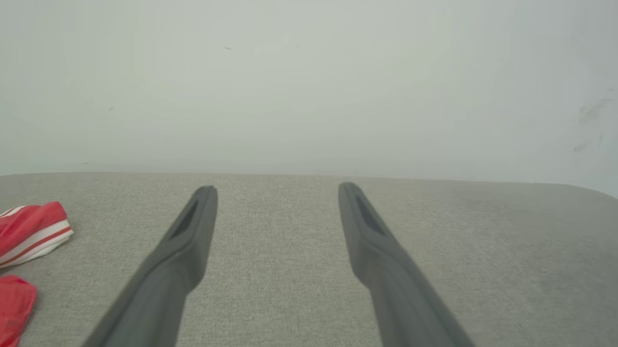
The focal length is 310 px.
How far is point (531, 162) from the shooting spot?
0.76m

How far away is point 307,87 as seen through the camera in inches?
22.36

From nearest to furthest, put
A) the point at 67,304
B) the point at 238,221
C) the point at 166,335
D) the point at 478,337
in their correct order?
1. the point at 166,335
2. the point at 67,304
3. the point at 478,337
4. the point at 238,221

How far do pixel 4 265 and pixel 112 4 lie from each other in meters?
0.41

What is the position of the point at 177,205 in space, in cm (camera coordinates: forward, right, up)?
(35.7, -15.6, -3.8)

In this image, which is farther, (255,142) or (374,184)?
(255,142)

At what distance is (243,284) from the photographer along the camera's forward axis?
0.26 m

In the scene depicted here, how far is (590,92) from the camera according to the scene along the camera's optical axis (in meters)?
0.69

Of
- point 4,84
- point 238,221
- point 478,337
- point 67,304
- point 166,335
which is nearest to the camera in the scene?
point 166,335

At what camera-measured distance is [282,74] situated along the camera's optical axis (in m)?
0.55

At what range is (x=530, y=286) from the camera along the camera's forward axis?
1.012 ft

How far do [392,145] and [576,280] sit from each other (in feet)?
1.28

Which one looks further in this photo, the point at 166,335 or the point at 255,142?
the point at 255,142

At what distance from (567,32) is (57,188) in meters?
0.92

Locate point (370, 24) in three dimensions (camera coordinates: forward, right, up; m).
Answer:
(0.537, 0.105, 0.259)

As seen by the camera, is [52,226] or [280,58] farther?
[280,58]

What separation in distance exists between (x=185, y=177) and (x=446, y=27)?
52.0 centimetres

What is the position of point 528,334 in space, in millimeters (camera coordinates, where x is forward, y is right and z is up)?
(258, 181, -134)

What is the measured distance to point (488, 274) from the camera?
31.5 centimetres

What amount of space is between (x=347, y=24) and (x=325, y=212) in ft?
1.13

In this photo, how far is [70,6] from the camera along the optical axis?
0.44 metres

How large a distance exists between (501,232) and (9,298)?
0.49m

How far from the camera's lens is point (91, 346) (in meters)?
0.06
